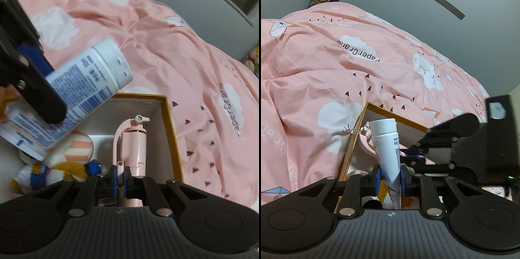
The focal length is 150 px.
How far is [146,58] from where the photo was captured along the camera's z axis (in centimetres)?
28.6

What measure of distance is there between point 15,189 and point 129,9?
1.544ft

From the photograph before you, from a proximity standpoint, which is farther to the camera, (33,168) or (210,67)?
(210,67)

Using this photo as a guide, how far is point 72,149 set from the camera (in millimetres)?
183

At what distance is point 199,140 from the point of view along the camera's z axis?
27.2cm

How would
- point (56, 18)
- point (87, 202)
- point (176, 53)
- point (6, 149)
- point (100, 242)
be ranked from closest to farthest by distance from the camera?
point (100, 242)
point (87, 202)
point (6, 149)
point (56, 18)
point (176, 53)

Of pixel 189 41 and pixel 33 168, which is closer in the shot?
pixel 33 168

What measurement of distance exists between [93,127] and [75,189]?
0.492ft

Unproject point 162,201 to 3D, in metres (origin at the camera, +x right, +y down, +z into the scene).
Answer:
(0.017, 0.034, 0.065)

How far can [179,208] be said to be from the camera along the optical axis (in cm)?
6.4

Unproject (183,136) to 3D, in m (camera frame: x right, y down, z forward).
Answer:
(0.101, 0.013, 0.267)

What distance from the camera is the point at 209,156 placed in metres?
0.268

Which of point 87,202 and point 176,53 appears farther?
point 176,53

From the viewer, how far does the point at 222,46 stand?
48.40 inches

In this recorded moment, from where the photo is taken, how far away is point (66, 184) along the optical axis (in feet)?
0.250

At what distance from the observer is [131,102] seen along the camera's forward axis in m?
0.185

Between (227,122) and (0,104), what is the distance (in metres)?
0.451

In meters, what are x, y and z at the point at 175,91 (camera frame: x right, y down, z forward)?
(0.093, -0.076, 0.288)

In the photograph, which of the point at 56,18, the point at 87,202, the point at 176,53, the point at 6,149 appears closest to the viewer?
the point at 87,202

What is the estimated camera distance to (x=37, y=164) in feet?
0.527

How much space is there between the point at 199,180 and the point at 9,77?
30.5 centimetres

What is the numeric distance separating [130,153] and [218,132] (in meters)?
0.258

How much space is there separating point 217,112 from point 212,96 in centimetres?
4.4
